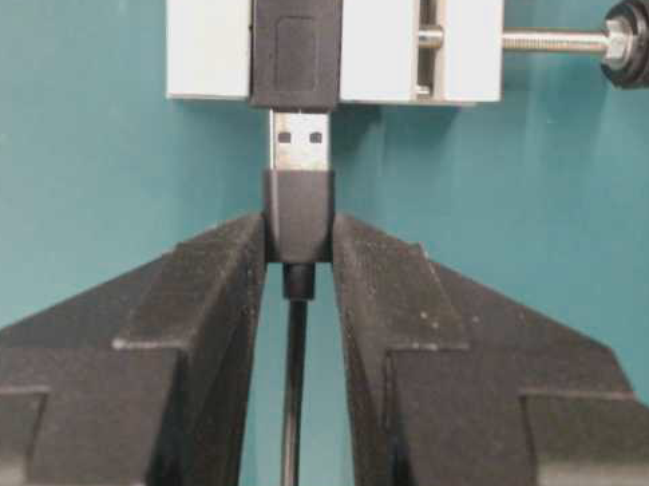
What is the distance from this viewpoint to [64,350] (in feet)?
0.286

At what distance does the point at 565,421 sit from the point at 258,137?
14.8 cm

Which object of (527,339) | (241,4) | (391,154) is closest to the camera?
(527,339)

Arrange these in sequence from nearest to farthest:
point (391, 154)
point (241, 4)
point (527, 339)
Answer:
1. point (527, 339)
2. point (241, 4)
3. point (391, 154)

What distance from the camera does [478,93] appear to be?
0.201 m

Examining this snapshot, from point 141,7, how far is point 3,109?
0.040 m

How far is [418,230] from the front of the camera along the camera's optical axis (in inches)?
8.96

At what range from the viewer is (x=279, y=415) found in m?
0.225

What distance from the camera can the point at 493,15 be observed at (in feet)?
0.655

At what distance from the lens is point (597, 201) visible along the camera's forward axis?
237 millimetres

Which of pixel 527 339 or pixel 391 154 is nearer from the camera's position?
pixel 527 339

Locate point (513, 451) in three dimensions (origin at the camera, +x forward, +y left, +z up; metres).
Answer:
(0.075, -0.016, -0.018)

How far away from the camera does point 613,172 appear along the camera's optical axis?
0.237 metres

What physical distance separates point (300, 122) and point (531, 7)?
0.082 metres

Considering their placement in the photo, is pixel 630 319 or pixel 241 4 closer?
pixel 241 4

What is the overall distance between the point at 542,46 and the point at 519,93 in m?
0.023

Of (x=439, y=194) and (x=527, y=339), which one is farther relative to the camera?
(x=439, y=194)

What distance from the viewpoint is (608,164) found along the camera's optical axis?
0.774ft

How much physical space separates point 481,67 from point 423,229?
4.7 cm

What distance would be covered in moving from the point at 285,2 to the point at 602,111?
0.319 feet

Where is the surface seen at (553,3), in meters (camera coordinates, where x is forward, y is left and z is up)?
(0.226, -0.059, 0.062)

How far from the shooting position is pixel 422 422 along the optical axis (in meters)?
0.078

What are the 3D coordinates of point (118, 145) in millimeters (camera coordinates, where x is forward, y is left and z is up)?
(209, 50, 24)
